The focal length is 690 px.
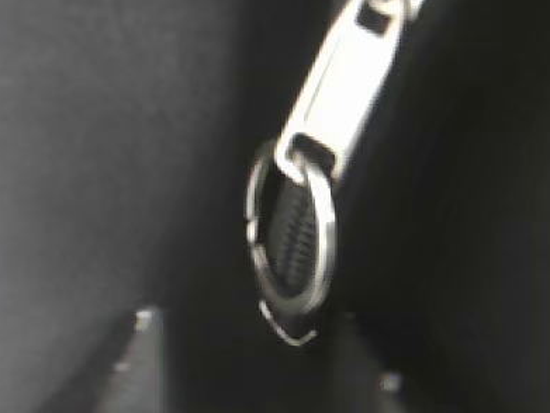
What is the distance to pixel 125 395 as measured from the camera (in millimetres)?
90

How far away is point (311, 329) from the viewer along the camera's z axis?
0.397 ft

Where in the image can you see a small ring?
[289,233]

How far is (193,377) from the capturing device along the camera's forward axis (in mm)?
130

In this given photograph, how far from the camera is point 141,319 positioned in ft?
0.367
